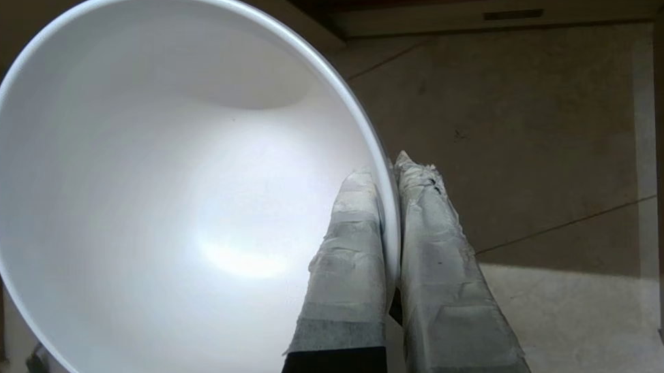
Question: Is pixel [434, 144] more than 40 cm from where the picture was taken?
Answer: Yes

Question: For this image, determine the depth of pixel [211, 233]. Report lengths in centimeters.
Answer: 17.2 cm

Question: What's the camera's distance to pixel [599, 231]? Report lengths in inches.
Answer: 24.0 in

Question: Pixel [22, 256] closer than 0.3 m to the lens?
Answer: Yes

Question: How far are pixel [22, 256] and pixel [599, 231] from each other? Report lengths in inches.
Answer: 26.5 in

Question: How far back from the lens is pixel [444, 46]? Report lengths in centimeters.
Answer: 67.6 cm

